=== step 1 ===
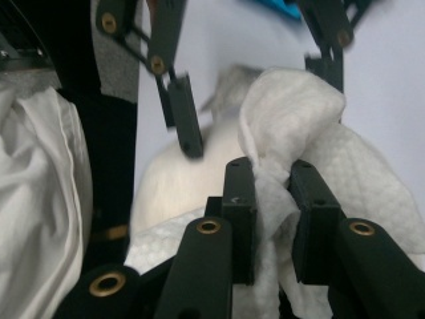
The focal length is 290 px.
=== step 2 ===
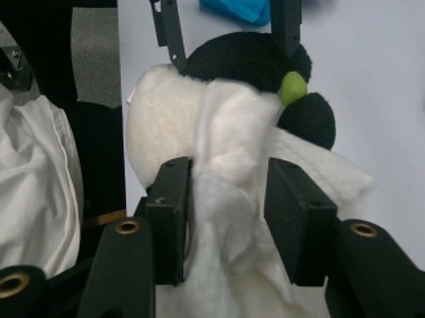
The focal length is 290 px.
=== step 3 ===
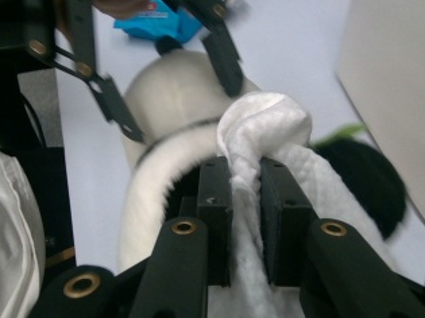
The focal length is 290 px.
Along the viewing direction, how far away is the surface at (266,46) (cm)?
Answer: It's about 41.1 cm away.
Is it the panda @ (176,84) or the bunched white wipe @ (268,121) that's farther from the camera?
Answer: The panda sits farther back.
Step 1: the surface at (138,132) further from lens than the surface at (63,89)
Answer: no
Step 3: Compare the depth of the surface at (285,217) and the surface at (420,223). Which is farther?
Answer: The surface at (420,223) is further.
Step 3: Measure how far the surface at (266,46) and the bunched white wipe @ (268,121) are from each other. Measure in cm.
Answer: About 33.6 cm.
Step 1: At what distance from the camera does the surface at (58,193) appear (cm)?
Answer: Its depth is about 28.7 cm.
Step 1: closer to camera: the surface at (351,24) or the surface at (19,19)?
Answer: It looks like the surface at (351,24) is nearer.
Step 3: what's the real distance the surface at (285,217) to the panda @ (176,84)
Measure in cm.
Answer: roughly 12.7 cm
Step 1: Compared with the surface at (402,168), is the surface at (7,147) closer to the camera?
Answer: no
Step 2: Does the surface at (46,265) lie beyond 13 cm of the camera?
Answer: yes
